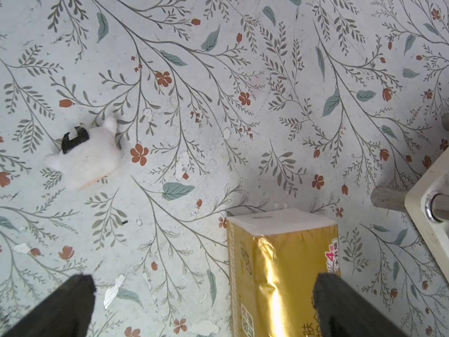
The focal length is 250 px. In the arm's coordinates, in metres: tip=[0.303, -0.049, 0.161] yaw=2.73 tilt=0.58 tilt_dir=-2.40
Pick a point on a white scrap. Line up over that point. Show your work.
White scrap: pixel (111, 292)
Where the gripper would land: (171, 211)
Offset right in the image ≈ -0.054 m
Offset up in the image ≈ -0.067 m
Image right, in the arm's axes = (cos(yaw), sin(yaw)) = (cos(2.73), sin(2.73)) = (-0.916, 0.400)
Image up, in the arm's axes = (-sin(yaw), cos(yaw)) = (-0.400, -0.916)
Move = offset right × image right + offset up × image up = -0.054 × (-0.916, 0.400) + (-0.067) × (-0.400, -0.916) = (0.076, 0.040) m
Goal = tip + move = (0.303, -0.049) + (0.076, 0.040) = (0.379, -0.009) m
Distance to move = √(0.076² + 0.040²) = 0.086 m
Lined up before moving (within 0.02 m)? 0.086 ≥ 0.02, so no
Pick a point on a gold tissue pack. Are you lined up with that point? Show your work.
Gold tissue pack: pixel (282, 245)
Where the gripper would land: (171, 211)
Offset right in the image ≈ 0.075 m
Offset up in the image ≈ -0.013 m
Image right, in the arm's axes = (cos(yaw), sin(yaw)) = (cos(2.73), sin(2.73)) = (-0.916, 0.400)
Image up, in the arm's axes = (-sin(yaw), cos(yaw)) = (-0.400, -0.916)
Move = offset right × image right + offset up × image up = 0.075 × (-0.916, 0.400) + (-0.013) × (-0.400, -0.916) = (-0.064, 0.042) m
Goal = tip + move = (0.303, -0.049) + (-0.064, 0.042) = (0.239, -0.007) m
Distance to move = √((-0.064)² + 0.042²) = 0.077 m
Lined up (within 0.02 m)? 0.077 ≥ 0.02, so no
